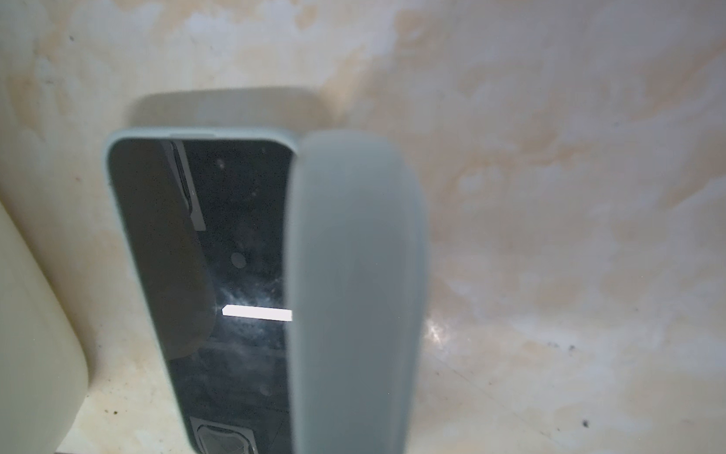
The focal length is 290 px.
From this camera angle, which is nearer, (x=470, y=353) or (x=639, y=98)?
(x=639, y=98)

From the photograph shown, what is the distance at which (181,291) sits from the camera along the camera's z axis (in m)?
0.106

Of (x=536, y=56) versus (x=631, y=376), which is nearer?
(x=536, y=56)

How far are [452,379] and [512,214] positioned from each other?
61 millimetres

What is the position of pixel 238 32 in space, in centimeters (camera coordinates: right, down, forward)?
(-3.5, -5.0, 8.2)

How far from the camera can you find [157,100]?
91mm

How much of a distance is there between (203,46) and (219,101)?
0.045ft

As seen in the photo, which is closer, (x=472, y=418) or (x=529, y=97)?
(x=529, y=97)

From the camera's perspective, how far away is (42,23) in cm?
8.8

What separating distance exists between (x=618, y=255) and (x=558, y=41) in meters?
0.056

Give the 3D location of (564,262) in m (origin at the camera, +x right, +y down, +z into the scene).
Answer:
(0.059, 0.010, 0.091)

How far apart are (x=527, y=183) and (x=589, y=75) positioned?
0.025 meters

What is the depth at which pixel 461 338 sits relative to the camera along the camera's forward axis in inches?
4.09

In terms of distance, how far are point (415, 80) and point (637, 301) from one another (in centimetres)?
8.8

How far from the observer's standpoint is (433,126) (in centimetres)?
8.4

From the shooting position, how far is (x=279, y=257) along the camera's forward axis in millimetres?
95

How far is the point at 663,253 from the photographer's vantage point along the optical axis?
0.087 meters

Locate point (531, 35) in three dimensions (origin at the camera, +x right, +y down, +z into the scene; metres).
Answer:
(0.039, -0.041, 0.075)

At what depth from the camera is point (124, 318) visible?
0.123 metres

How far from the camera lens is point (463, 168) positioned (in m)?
0.086

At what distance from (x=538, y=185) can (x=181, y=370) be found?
150 millimetres
